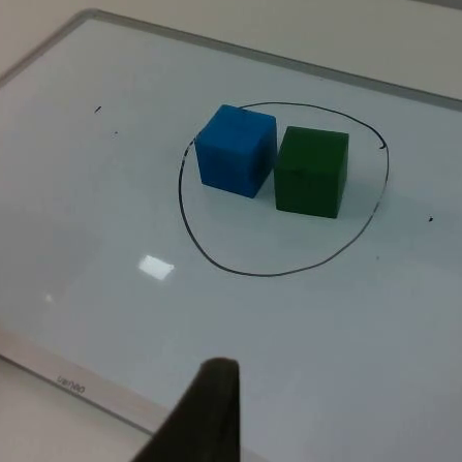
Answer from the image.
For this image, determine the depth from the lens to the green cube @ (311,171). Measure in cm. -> 46.8 cm.
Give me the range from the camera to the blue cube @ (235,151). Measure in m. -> 0.487 m.
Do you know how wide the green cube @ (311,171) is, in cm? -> 5.3 cm.
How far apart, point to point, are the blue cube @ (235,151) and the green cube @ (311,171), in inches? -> 2.5 in.
